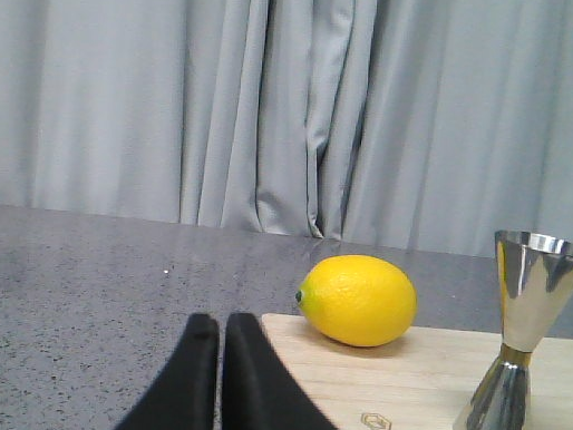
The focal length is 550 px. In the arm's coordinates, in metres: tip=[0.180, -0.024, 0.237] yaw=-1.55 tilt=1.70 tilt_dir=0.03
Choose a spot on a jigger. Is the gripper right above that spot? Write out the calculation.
Jigger: at (521, 347)
Where the gripper would land: below the picture
Error right in the picture: about 0.171 m
Error up in the picture: about 0.159 m
Picture right, in the arm's axes = (cos(yaw), sin(yaw)) = (cos(-1.55), sin(-1.55)) = (0.021, -1.000)
Picture up, in the arm's axes = (-sin(yaw), cos(yaw)) = (1.000, 0.021)
Move = error right * picture right + error up * picture up = 0.171 * (0.021, -1.000) + 0.159 * (1.000, 0.021) = (0.163, -0.168) m
New position = tip + move = (0.180, -0.024) + (0.163, -0.168) = (0.343, -0.192) m
Distance to move = sqrt(0.163^2 + (-0.168)^2) = 0.234 m
Lined up (within 0.02 m)? 0.234 >= 0.02, so no
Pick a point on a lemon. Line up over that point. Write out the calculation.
Lemon: at (357, 300)
Where the gripper would land: below the picture
Error right in the picture: about 0.109 m
Error up in the picture: about 0.242 m
Picture right, in the arm's axes = (cos(yaw), sin(yaw)) = (cos(-1.55), sin(-1.55)) = (0.021, -1.000)
Picture up, in the arm's axes = (-sin(yaw), cos(yaw)) = (1.000, 0.021)
Move = error right * picture right + error up * picture up = 0.109 * (0.021, -1.000) + 0.242 * (1.000, 0.021) = (0.244, -0.104) m
New position = tip + move = (0.180, -0.024) + (0.244, -0.104) = (0.424, -0.128) m
Distance to move = sqrt(0.244^2 + (-0.104)^2) = 0.265 m
Lined up already (within 0.02 m)? 0.265 >= 0.02, so no
